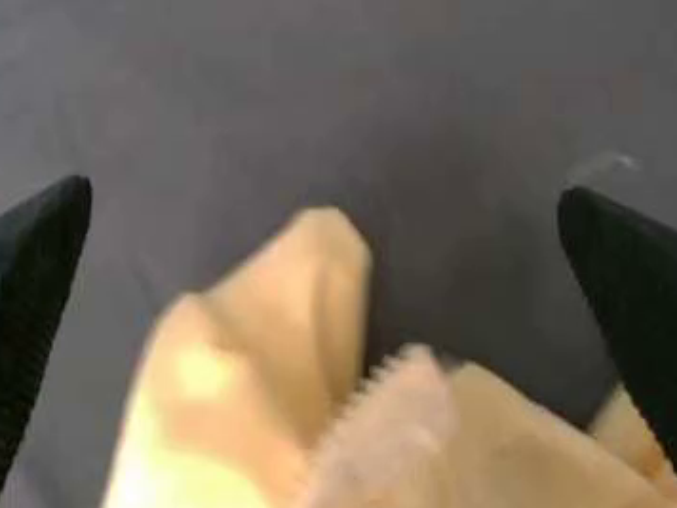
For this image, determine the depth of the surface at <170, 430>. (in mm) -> The camera is 169 millimeters from the surface at <170, 430>.
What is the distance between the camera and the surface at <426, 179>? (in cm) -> Maybe 19.9 centimeters.
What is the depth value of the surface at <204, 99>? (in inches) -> The surface at <204, 99> sits about 9.2 inches away.
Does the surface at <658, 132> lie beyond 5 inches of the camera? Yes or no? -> Yes
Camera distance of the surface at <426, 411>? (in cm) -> It's roughly 15.1 centimeters from the lens.
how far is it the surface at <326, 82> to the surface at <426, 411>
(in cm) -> approx 10.3 centimeters
